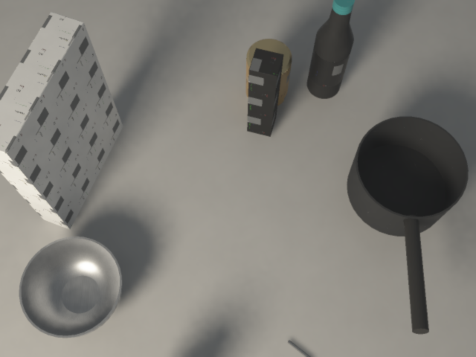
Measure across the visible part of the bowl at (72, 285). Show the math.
Actual size ≈ 14.8 cm
Edges: (33, 325), (108, 250)
Size in the image = sqrt((108 - 33)^2 + (325 - 250)^2) = 106 px
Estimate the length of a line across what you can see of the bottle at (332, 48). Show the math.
Actual size ≈ 5.7 cm
Edges: (314, 44), (349, 52)
Size in the image = sqrt((349 - 314)^2 + (52 - 44)^2) = 36 px
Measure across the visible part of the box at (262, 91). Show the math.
Actual size ≈ 4.6 cm
Edges: (248, 90), (278, 94)
Size in the image = sqrt((278 - 248)^2 + (94 - 90)^2) = 30 px
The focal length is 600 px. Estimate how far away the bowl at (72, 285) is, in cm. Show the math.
Depth = focal length * actual size / size in the image = 600 * 14.8 / 106 = 83.8 cm
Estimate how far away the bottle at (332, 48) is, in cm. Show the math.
Depth = focal length * actual size / size in the image = 600 * 5.7 / 36 = 95.0 cm
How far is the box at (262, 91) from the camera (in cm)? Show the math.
Depth = focal length * actual size / size in the image = 600 * 4.6 / 30 = 92.0 cm
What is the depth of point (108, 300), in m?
0.915
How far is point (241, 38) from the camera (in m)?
1.115
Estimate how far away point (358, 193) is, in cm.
93.0
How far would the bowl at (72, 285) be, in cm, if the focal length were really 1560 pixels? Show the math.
Depth = focal length * actual size / size in the image = 1560 * 14.8 / 106 = 217.8 cm
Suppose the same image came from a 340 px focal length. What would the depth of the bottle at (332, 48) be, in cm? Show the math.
Depth = focal length * actual size / size in the image = 340 * 5.7 / 36 = 53.8 cm
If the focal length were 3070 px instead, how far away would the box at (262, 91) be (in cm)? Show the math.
Depth = focal length * actual size / size in the image = 3070 * 4.6 / 30 = 470.7 cm
